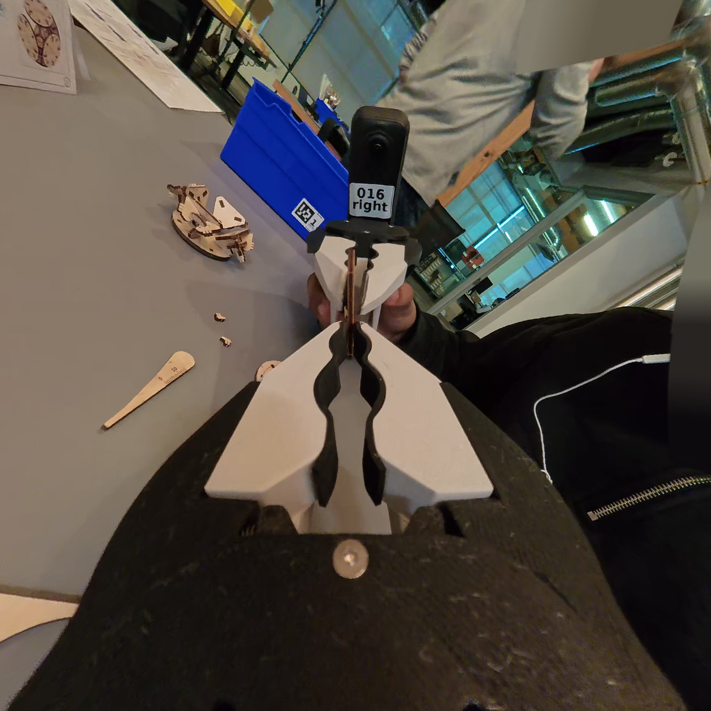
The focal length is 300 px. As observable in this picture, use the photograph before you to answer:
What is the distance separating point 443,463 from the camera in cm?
7.0

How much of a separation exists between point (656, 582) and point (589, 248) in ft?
10.985

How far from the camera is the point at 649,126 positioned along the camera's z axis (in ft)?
8.017

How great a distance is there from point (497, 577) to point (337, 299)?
0.446 feet

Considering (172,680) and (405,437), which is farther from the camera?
(405,437)

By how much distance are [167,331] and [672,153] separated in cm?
399.0

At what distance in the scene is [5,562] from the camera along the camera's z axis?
0.086 meters

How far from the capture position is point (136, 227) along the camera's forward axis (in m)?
0.209

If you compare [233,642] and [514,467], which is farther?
[514,467]

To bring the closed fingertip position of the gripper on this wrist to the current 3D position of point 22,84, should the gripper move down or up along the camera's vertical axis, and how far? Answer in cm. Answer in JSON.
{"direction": "up", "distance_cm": 17.2}

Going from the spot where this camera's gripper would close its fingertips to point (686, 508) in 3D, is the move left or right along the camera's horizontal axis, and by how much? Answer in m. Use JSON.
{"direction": "right", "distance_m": 0.239}

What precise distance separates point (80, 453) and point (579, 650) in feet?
0.500

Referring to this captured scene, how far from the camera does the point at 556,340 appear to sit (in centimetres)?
35.3

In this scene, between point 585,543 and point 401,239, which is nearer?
point 585,543

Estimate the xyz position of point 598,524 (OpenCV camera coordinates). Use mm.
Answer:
(196, 136, 240)

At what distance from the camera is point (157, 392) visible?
0.479 ft

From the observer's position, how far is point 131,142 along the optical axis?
0.878ft

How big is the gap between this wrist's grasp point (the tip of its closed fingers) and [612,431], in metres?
0.272

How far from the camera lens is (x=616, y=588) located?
21.3 cm

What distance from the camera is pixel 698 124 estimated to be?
6.373ft

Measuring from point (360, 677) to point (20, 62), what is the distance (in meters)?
0.367

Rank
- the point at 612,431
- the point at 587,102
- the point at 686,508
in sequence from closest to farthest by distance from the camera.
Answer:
the point at 686,508 → the point at 612,431 → the point at 587,102

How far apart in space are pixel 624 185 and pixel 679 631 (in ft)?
13.230

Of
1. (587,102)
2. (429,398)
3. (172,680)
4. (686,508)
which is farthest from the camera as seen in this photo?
(587,102)

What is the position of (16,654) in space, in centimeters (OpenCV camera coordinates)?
(-8.9, 7.8, 7.8)

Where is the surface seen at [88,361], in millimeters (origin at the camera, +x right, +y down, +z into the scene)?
(-120, 3, 134)

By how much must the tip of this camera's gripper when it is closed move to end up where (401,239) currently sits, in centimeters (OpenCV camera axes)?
(3.9, -8.3, 9.6)
